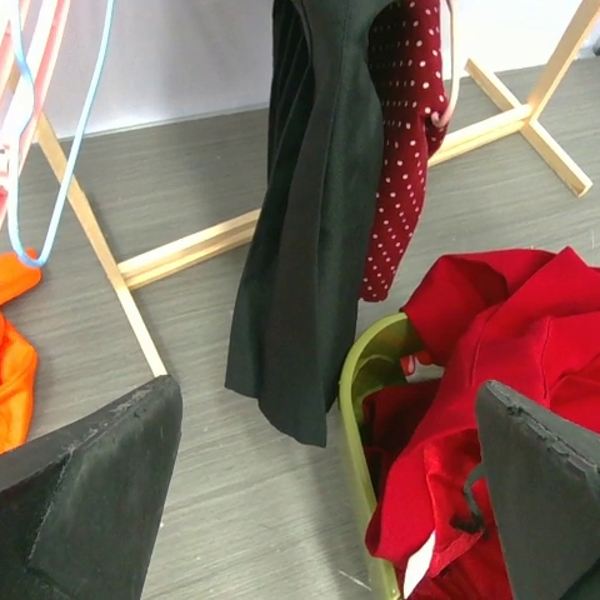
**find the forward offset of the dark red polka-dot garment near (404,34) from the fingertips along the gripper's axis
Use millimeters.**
259 millimeters.

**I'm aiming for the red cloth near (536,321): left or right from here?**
I'd say right.

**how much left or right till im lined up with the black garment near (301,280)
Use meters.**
Approximately 0.017 meters left.

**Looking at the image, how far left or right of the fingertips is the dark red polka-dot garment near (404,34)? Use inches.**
About 1.8 inches right.

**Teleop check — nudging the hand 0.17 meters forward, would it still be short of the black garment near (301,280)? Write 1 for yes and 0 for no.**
0

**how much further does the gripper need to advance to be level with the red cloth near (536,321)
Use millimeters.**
The red cloth near (536,321): 141 millimeters.

